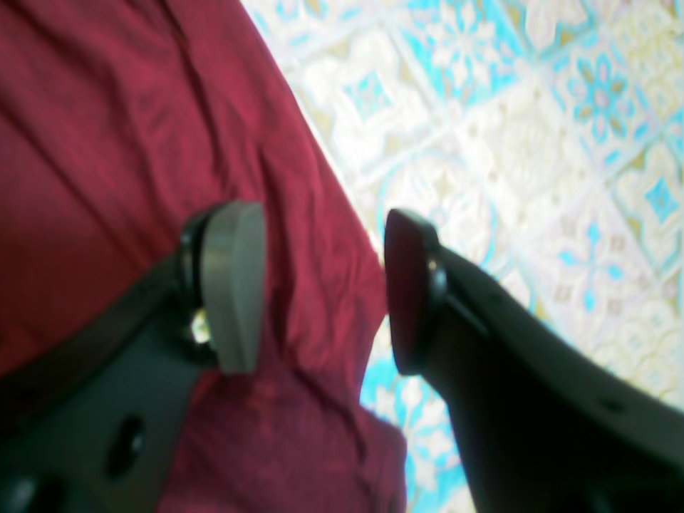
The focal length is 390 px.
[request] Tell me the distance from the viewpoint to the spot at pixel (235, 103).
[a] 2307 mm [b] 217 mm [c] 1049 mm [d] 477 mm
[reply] b
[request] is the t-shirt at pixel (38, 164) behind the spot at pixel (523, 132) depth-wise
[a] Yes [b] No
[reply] b
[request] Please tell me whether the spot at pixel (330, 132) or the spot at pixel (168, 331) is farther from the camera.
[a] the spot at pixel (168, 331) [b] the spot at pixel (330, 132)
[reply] b
